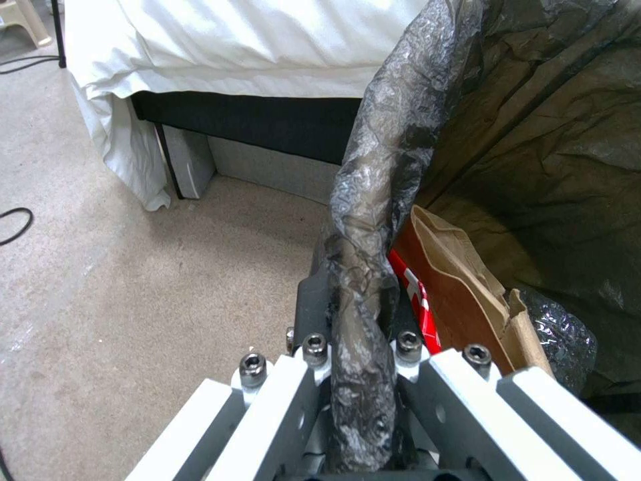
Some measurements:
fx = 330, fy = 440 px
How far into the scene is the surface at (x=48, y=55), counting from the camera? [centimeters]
The camera is 141.9 cm from the surface at (x=48, y=55).

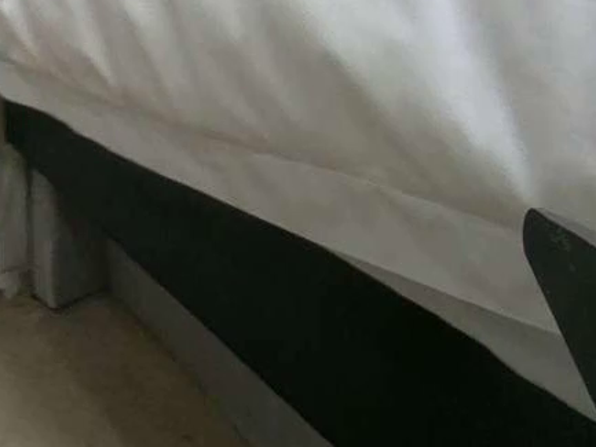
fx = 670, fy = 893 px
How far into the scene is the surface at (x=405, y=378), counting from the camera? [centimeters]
The camera is 47.2 cm from the surface at (x=405, y=378).

